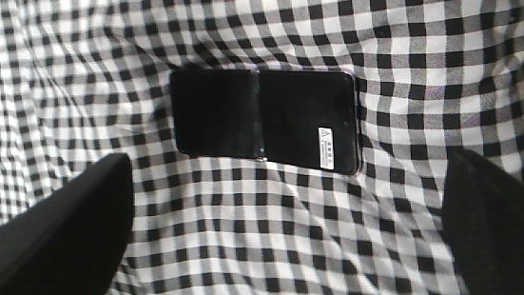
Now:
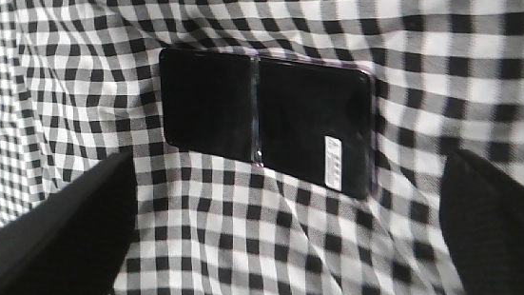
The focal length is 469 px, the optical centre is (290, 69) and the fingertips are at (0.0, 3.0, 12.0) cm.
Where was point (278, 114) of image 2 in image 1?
[277, 115]
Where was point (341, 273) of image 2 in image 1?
[339, 235]
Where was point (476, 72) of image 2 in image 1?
[430, 64]
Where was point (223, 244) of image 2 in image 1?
[237, 229]
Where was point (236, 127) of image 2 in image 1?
[240, 130]
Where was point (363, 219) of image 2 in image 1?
[353, 190]
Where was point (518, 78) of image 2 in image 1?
[460, 65]
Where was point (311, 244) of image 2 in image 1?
[312, 216]
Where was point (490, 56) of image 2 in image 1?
[439, 51]
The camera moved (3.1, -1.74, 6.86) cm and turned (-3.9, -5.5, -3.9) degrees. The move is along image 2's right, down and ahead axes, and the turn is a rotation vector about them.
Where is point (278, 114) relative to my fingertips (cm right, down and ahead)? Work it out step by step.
In image 1: (277, 115)
Lens distortion: small
With the camera's turn undone = (277, 115) rotated by (3.9, 5.5, 3.9) degrees = (320, 84)
Disparity in x = 320 − 278 = 42 px
Pixels from centre = 320 − 290 = 30 px
Depth = (focal length × move right − pixels from centre × move ahead) / disparity = (469 × 3.1 − 30 × 6.86) / 42 = (1453.9 − 205.8) / 42 = 1248.1 / 42 = 29.7 cm
Right of the camera = (x − centre x) × depth / focal length = (278 − 290) × 29.7 / 469 = -0.8 cm
Down from the camera = (y − centre y) × depth / focal length = (114 − 69) × 29.7 / 469 = 2.8 cm
From the fingertips = (right, down, depth) − fingertips = (-0.8, 2.8, 29.7) − (0.0, 3.0, 12.0) = (-0.8, -0.2, 17.7) cm
Is that point where the fingertips would close? no
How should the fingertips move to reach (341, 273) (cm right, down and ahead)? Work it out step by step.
In image 1: (339, 235)
Lens distortion: small
With the camera's turn undone = (339, 235) rotated by (3.9, 5.5, 3.9) degrees = (373, 206)
Disparity in y = 206 − 273 = -67 px
Pixels from centre = 206 − 69 = 137 px
Depth = (focal length × move down − pixels from centre × move ahead) / disparity = (469 × (-1.74) − 137 × 6.86) / (-67) = (-816.06 − 939.82) / (-67) = -1755.88 / (-67) = 26.2 cm
Right of the camera = (x − centre x) × depth / focal length = (341 − 290) × 26.2 / 469 = 2.8 cm
Down from the camera = (y − centre y) × depth / focal length = (273 − 69) × 26.2 / 469 = 11.4 cm
From the fingertips = (right, down, depth) − fingertips = (2.8, 11.4, 26.2) − (0.0, 3.0, 12.0) = (2.8, 8.4, 14.2) cm
Is that point where the fingertips would close? no
